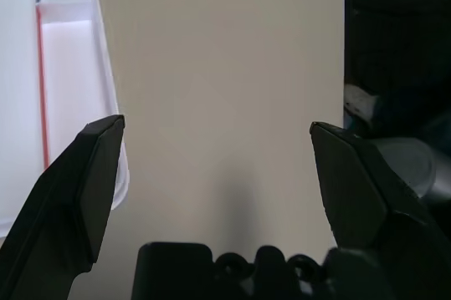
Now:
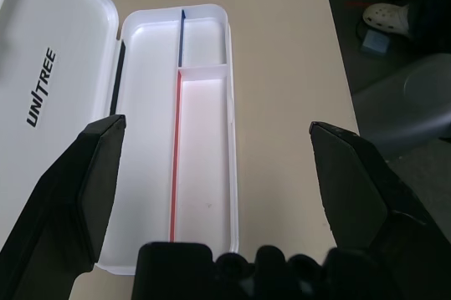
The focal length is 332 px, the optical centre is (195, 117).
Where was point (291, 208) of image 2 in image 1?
[251, 232]
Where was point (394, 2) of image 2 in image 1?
[366, 90]
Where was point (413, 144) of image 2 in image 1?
hidden
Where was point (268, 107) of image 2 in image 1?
[256, 116]
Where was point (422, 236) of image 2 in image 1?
on the gripper
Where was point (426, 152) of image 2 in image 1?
hidden
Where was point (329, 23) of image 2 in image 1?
[339, 59]
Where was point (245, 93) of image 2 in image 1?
[236, 93]
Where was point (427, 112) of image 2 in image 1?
hidden
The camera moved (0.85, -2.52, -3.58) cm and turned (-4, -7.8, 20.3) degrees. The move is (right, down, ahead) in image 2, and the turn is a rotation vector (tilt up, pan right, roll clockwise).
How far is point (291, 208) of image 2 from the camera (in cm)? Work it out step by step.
Match in image 1: (251, 232)
Lens distortion: small
Without the rotation = (251, 232) rotated by (4, 7.8, -20.3) degrees = (330, 176)
Parallax in x = 330 - 291 = 39 px
Pixels from centre = 330 - 195 = 135 px
Depth = (focal length · move right - pixels from centre · move ahead) / parallax = (332 · 0.85 - 135 · (-3.58)) / 39 = (282.2 - (-483.3)) / 39 = 765.5 / 39 = 19.6 cm
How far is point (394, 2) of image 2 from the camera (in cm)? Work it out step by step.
Match in image 1: (366, 90)
Lens distortion: small
Without the rotation = (366, 90) rotated by (4, 7.8, -20.3) degrees = (403, -8)
Parallax in y = -8 - 2 = -10 px
Pixels from centre = -8 - 117 = -125 px
Depth = (focal length · move down - pixels from centre · move ahead) / parallax = (332 · (-2.52) - (-125) · (-3.58)) / (-10) = (-836.64 - 447.5) / (-10) = -1284.14 / (-10) = 128.4 cm
